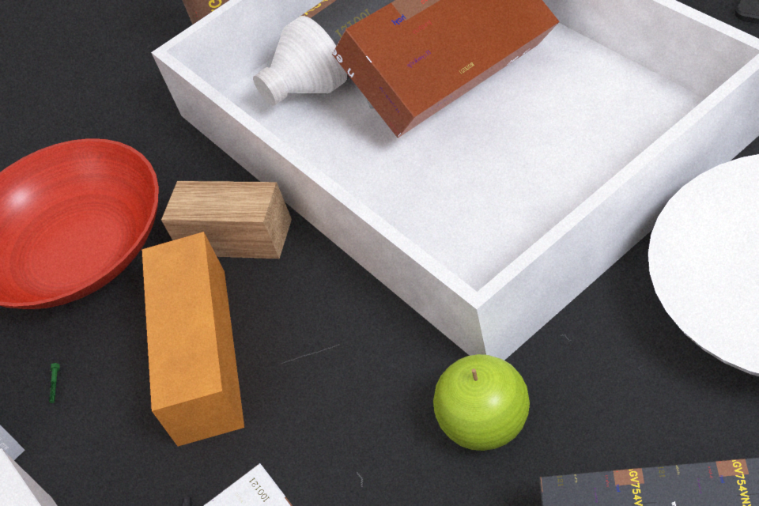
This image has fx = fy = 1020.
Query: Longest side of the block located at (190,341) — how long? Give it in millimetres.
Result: 151 mm
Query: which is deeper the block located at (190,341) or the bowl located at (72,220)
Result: the bowl
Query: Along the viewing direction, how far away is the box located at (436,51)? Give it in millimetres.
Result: 796 mm
